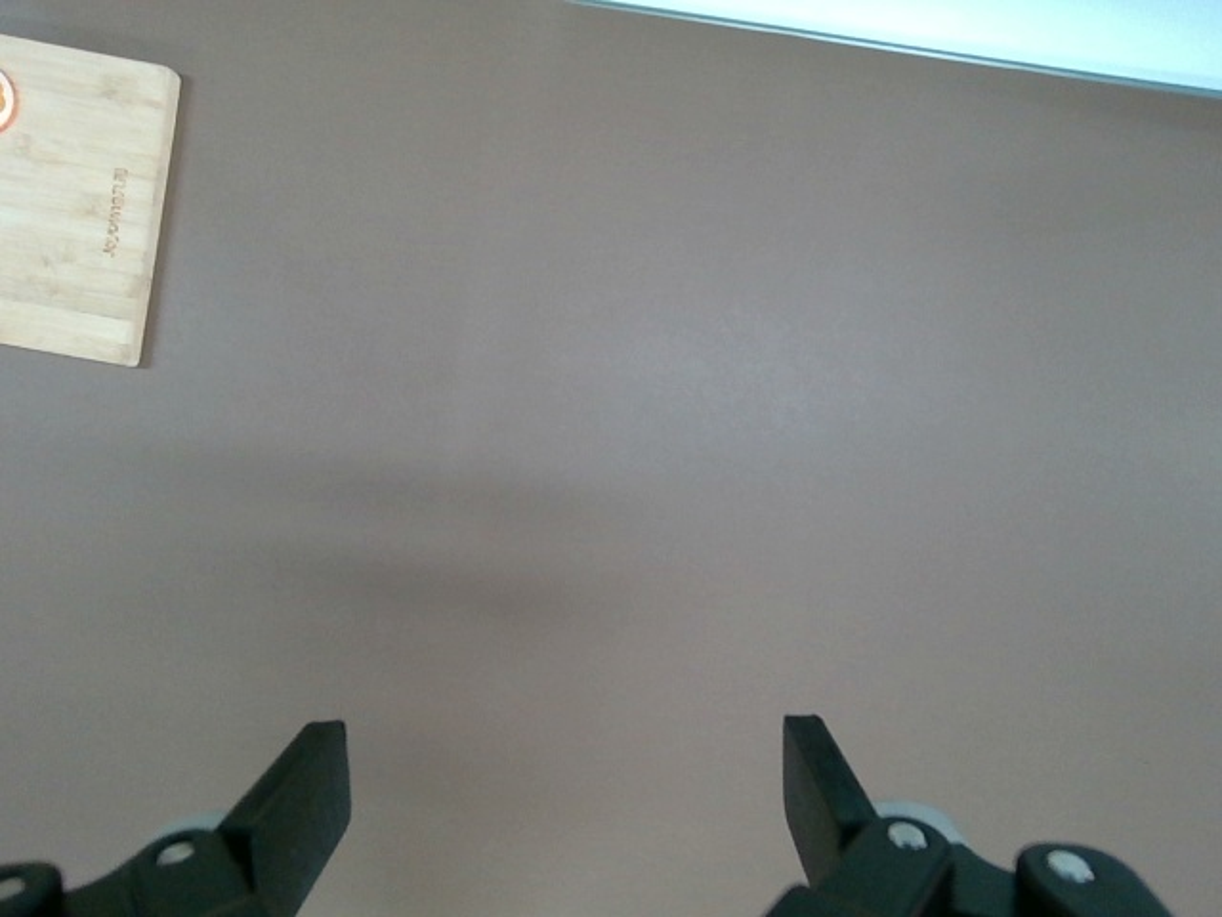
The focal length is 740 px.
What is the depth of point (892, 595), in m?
0.614
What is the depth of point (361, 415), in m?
0.608
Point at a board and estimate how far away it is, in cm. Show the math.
Position in the image: (86, 119)
Endpoints: (51, 351), (91, 54)
Span in pixels = sqrt((91 - 51)^2 + (351 - 54)^2) = 300 px
Real span ≈ 23.8 cm
Depth = focal length * real span / span in pixels = 740 * 23.8 / 300 = 58.7 cm
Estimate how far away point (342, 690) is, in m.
0.620
